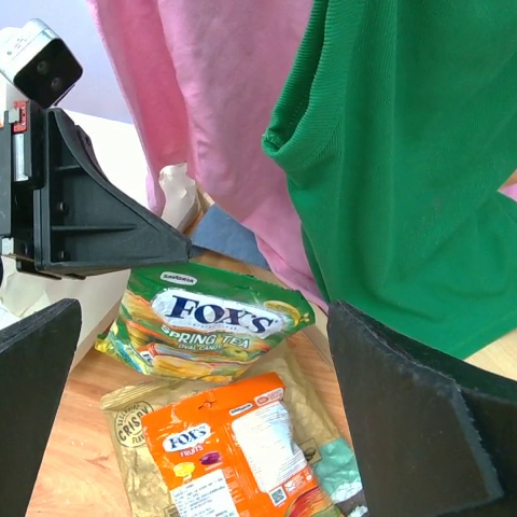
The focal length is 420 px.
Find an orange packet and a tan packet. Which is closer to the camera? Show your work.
Orange packet: at (226, 455), depth ≈ 35.5 cm
Tan packet: at (123, 406), depth ≈ 42.9 cm
Compare the depths: 35.5 < 42.9
Closer to the camera: orange packet
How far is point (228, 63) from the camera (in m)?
0.302
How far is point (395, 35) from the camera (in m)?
0.202
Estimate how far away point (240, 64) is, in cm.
30.7
